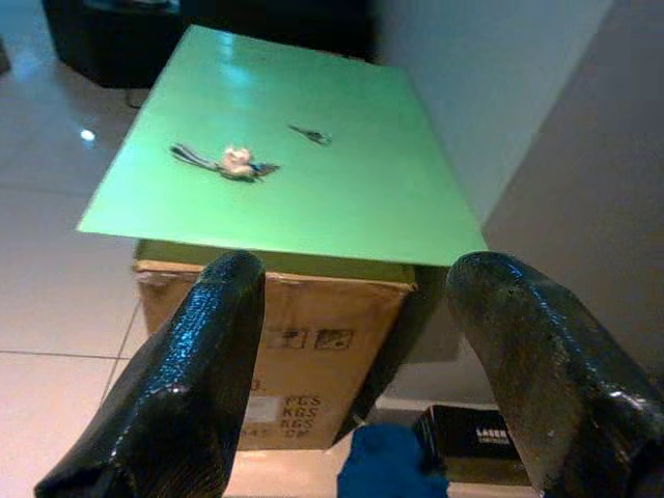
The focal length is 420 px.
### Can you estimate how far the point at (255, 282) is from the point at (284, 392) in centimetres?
As the crow flies, the point at (284, 392) to the point at (255, 282) is 59.9 centimetres.

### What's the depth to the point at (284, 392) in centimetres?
Seen from the camera, the point at (284, 392) lies at a depth of 64.4 centimetres.

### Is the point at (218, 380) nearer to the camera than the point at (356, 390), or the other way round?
Checking the point at (356, 390) against the point at (218, 380), the one with less depth is the point at (218, 380).

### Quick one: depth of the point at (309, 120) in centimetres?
The point at (309, 120) has a depth from the camera of 64.6 centimetres.

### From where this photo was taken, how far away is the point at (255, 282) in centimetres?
The point at (255, 282) is at a depth of 8.8 centimetres.

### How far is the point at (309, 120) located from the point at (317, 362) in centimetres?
The segment joining the point at (309, 120) and the point at (317, 362) has a length of 36.0 centimetres.

